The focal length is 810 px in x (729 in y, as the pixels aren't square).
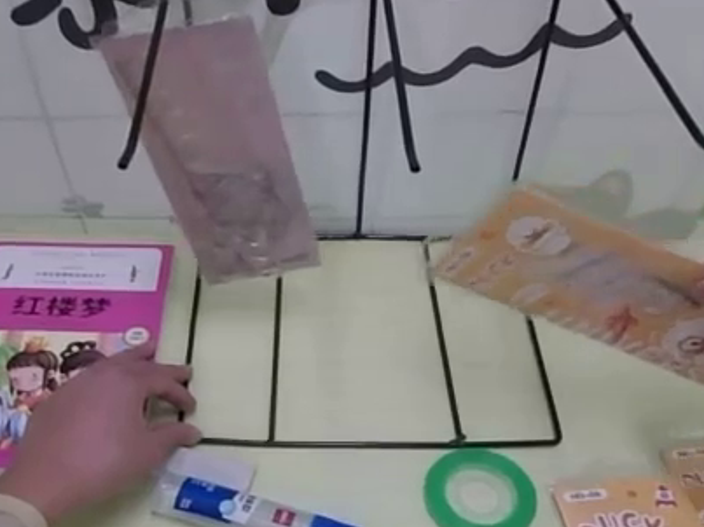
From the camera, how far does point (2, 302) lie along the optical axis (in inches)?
23.16

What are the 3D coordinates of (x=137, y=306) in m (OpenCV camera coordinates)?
(-0.160, 0.035, 0.595)

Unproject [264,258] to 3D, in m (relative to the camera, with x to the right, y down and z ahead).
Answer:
(-0.061, -0.004, 0.560)

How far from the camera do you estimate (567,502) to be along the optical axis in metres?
0.513

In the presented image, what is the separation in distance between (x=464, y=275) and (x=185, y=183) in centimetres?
18.1

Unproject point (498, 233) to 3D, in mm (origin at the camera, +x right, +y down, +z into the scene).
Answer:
(74, -17, 417)

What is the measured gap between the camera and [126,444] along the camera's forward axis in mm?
445

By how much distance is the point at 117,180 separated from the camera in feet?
2.050

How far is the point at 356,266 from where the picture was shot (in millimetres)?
640

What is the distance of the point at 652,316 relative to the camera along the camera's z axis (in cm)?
46.0

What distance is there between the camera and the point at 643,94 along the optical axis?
581mm

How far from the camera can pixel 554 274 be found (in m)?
0.437

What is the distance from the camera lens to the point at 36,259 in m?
0.619
